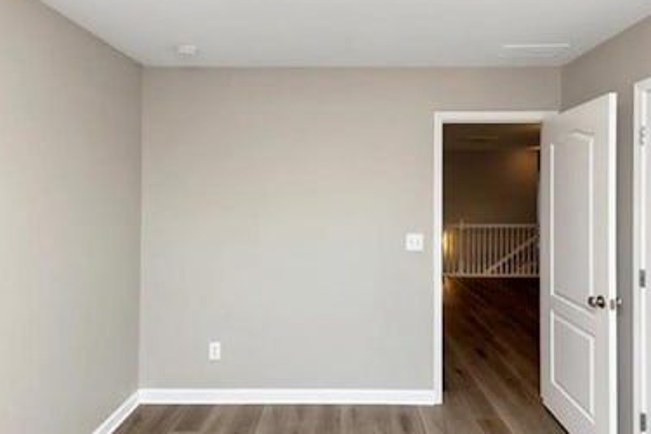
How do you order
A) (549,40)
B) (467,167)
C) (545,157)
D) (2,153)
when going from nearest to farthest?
1. (2,153)
2. (549,40)
3. (545,157)
4. (467,167)

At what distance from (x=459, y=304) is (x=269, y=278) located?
13.1ft

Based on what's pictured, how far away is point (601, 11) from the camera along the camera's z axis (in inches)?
90.1

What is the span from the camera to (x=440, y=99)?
3.46 metres

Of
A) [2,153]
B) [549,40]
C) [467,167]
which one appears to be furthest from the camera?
[467,167]

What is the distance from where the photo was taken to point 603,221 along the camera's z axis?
2.48 m

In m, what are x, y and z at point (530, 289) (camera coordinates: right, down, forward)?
(3.40, 1.19, 7.87)

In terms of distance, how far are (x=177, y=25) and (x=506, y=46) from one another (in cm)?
188

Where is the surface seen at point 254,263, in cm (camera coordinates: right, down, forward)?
(-49, 33, 361)

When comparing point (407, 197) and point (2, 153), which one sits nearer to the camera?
point (2, 153)

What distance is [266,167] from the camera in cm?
359

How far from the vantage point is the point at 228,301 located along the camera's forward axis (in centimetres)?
363

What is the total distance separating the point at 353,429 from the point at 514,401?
4.08 ft

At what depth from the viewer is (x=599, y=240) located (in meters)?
2.52

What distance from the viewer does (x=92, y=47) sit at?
2953 millimetres

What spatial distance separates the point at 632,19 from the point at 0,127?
119 inches

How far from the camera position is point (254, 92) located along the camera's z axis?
3.57 m

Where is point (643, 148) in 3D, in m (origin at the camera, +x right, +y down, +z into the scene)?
(1.59, -0.34, 2.31)

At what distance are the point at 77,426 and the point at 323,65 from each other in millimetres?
2650

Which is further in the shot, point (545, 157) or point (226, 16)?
point (545, 157)

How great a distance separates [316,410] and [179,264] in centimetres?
141

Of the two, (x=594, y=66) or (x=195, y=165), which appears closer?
(x=594, y=66)

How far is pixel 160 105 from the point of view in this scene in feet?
11.9
